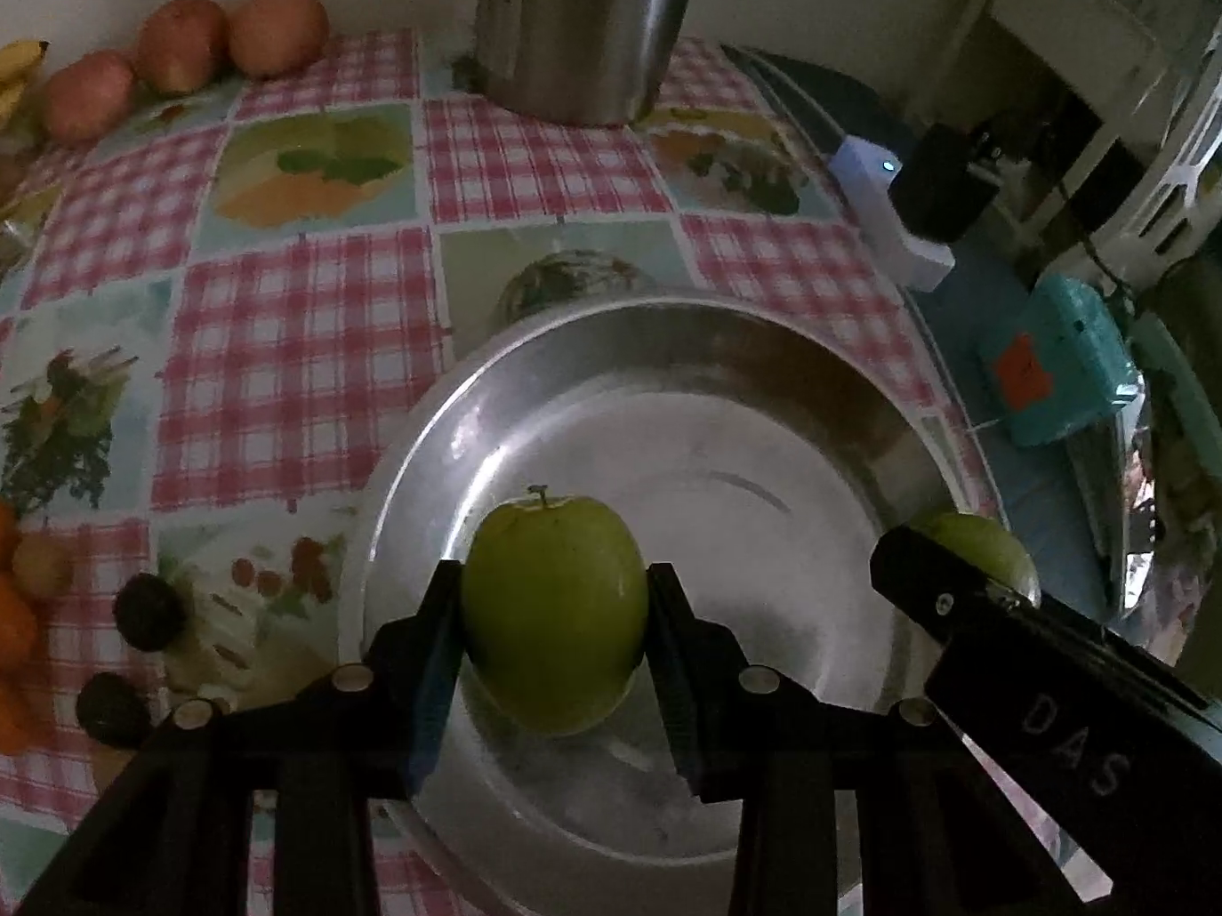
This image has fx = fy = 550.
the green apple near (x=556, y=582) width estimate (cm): 3.5
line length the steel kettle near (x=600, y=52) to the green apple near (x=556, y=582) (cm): 28.8
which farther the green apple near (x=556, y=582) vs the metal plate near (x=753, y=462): metal plate
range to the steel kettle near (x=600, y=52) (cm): 25.2
